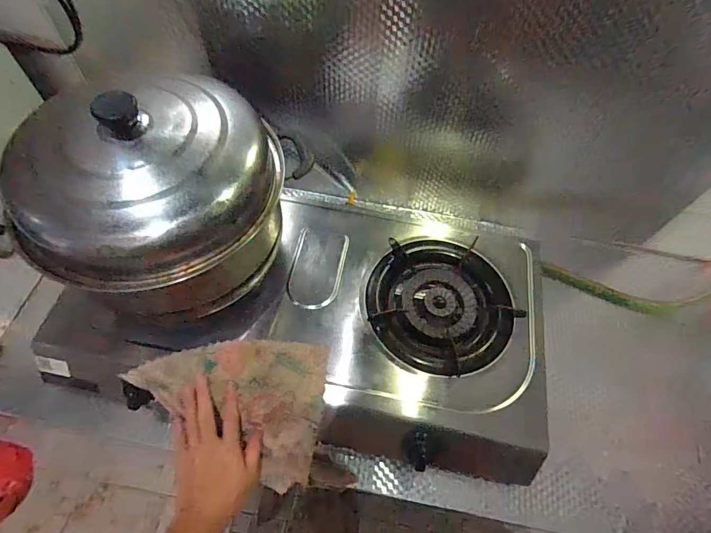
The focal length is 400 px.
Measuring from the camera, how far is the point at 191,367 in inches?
21.76

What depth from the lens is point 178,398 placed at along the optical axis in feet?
1.793

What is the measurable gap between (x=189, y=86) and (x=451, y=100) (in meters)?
0.576

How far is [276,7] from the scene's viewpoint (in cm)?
71.2

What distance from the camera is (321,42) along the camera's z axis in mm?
733

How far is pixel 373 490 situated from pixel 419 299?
28.7 cm

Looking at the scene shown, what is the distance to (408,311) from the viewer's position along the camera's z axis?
0.620 meters

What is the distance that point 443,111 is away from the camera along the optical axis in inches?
34.60

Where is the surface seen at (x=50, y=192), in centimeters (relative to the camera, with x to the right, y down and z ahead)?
(-31.7, -7.7, 42.1)

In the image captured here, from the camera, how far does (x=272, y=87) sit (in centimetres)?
79.4

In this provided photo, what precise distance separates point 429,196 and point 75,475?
1.249m

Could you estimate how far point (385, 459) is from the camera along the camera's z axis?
1.930 ft

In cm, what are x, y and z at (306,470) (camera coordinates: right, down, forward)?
(-7.0, 29.0, 57.6)

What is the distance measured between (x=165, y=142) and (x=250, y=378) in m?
0.313

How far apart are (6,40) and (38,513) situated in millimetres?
1212

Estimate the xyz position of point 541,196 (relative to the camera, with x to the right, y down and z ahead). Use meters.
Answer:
(0.409, -0.153, 0.890)

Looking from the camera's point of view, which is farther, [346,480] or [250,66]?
[250,66]

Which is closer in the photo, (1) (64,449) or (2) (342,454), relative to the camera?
(2) (342,454)

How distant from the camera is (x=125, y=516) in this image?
1.196 m

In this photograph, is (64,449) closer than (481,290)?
No

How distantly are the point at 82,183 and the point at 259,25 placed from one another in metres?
0.462

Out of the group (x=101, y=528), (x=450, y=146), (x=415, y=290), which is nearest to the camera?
(x=415, y=290)

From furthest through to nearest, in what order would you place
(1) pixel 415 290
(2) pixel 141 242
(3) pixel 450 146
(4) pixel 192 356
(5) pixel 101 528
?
(5) pixel 101 528, (3) pixel 450 146, (1) pixel 415 290, (4) pixel 192 356, (2) pixel 141 242
